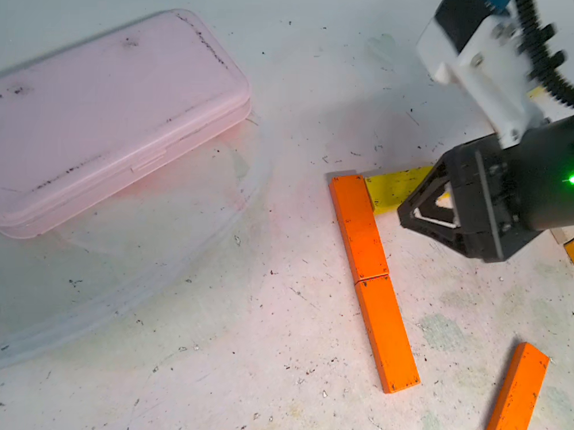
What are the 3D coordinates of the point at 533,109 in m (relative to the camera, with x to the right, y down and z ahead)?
(0.141, -0.057, 0.207)

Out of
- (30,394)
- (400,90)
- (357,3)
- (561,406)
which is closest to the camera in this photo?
(30,394)

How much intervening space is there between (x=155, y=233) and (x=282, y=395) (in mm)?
147

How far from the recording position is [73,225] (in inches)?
12.49

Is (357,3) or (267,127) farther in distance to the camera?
(357,3)

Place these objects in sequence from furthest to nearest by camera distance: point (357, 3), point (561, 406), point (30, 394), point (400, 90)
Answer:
point (357, 3), point (400, 90), point (561, 406), point (30, 394)

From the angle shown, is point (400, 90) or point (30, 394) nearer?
point (30, 394)

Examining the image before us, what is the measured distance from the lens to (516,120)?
21.0 centimetres

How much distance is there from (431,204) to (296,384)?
16.1 cm

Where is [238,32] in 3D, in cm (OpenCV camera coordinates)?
(-3.6, -14.9, 39.9)

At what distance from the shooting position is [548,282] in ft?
1.120

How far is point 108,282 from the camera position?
0.998ft

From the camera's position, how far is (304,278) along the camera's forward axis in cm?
31.8

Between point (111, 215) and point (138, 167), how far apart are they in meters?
0.038

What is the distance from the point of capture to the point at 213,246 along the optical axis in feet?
1.053

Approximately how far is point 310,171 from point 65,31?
0.207 metres

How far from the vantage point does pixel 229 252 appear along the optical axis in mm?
321

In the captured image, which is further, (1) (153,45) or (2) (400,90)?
(2) (400,90)

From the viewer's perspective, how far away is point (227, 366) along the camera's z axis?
11.32 inches

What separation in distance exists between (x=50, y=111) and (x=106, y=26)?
0.107 meters

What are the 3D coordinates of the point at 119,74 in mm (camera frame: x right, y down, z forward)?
(-109, -87, 325)

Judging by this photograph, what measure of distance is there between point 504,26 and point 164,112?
9.05 inches

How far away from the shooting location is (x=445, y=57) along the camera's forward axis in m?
0.216
